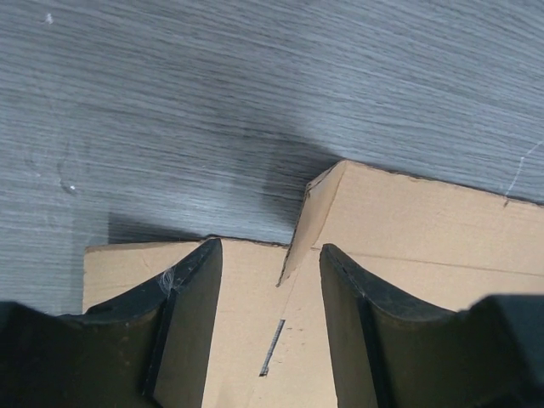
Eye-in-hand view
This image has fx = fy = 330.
depth diff the surface at column 439, row 181 - the surface at column 193, row 282: 10.8 centimeters.
the surface at column 275, row 276 range from camera: 21.4 centimeters.
the surface at column 325, row 65 distance from the surface at column 254, row 271: 12.5 centimeters.
the surface at column 497, row 267 distance from viewpoint: 25.8 centimeters.
the surface at column 325, row 65 camera range: 15.9 centimeters.
the surface at column 254, row 271 range from camera: 20.8 centimeters.
depth at the surface at column 118, row 130: 15.3 centimeters.
